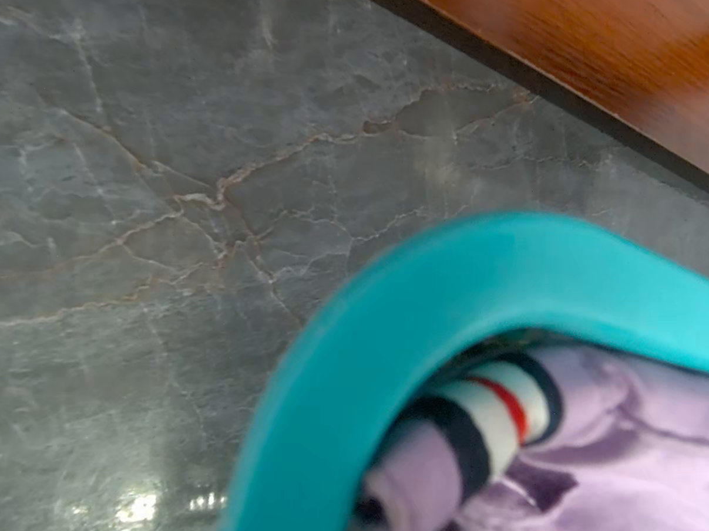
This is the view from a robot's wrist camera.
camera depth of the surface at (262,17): 12.6 centimeters
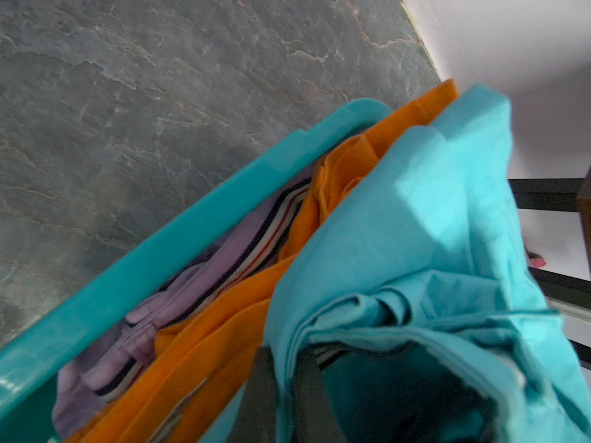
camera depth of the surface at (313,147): 12.2 centimeters
